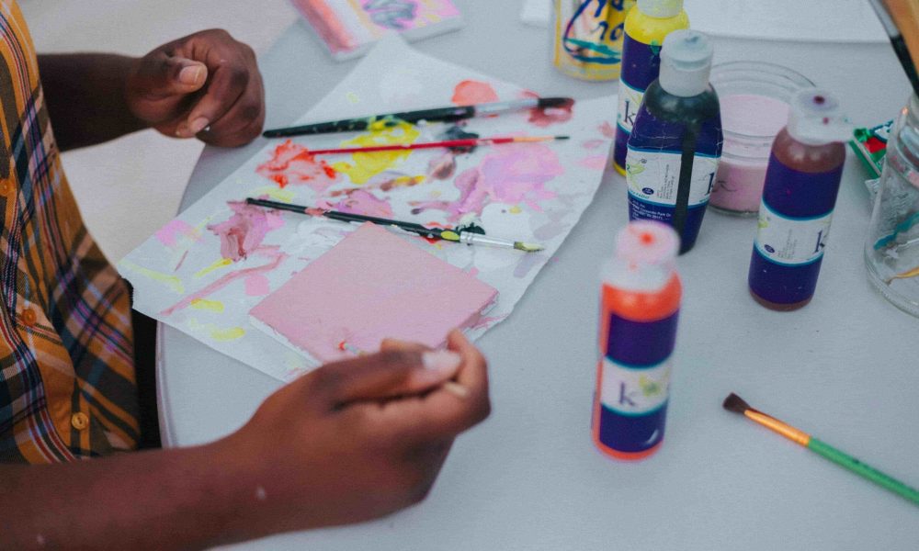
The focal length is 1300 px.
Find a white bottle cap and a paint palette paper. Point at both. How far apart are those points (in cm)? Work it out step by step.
White bottle cap: pixel (643, 256), depth ≈ 66.5 cm
Paint palette paper: pixel (380, 185), depth ≈ 93.4 cm
Gap across the image ≈ 16.0 cm
Depth gap = 93.4 − 66.5 = 26.9 cm
Total distance = √(gap across the image² + depth gap²) = √(16.0² + 26.9²) = 31.3 cm
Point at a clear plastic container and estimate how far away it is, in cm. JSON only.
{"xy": [749, 128], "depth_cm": 87.7}
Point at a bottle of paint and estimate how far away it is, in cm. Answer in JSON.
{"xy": [636, 340], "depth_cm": 69.0}
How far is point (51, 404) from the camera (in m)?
0.888
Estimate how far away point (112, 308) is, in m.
1.004
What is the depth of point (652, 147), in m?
0.811
